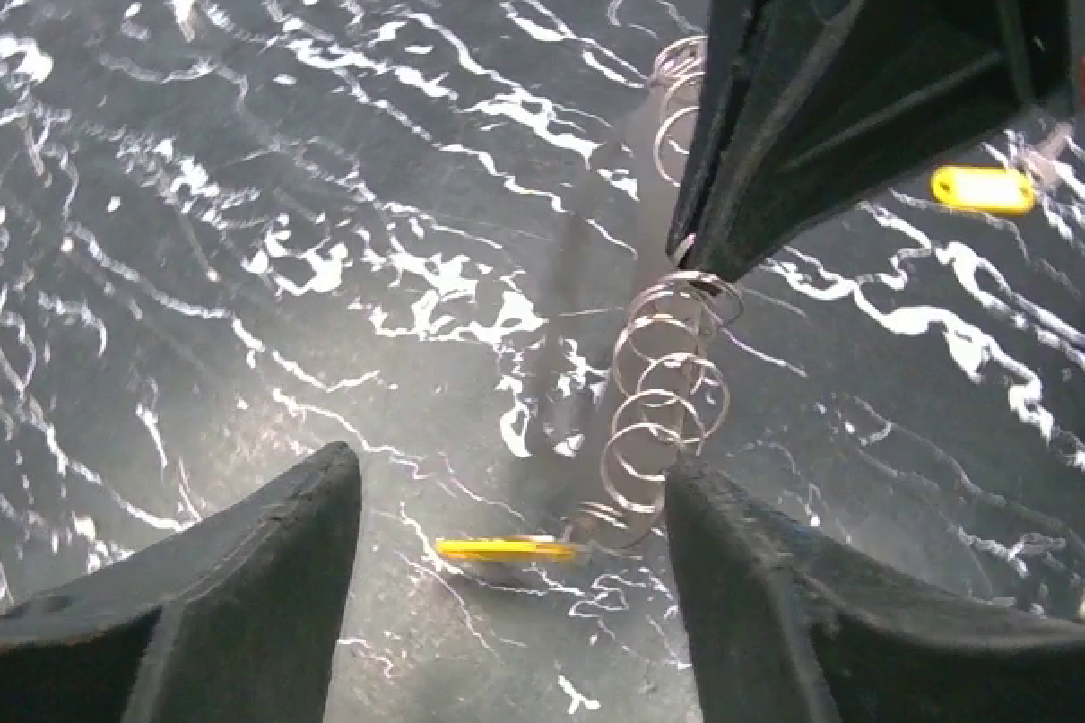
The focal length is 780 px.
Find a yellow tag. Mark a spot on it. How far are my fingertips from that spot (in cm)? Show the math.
Where the fingertips would meet: pixel (509, 460), depth ≈ 14.9 cm
Yellow tag: pixel (976, 189), depth ≈ 37.4 cm
Ahead = object depth − fingertip depth = 37.4 − 14.9 = 22.5 cm
Right of the fingertips ≈ 22.3 cm
Down from the fingertips ≈ -10.5 cm
Distance = √(ahead² + right² + down²) = √(22.5² + 22.3² + (-10.5)²) = 33.4 cm
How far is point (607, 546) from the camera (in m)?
0.287
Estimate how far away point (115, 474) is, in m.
0.287
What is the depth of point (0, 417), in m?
0.295
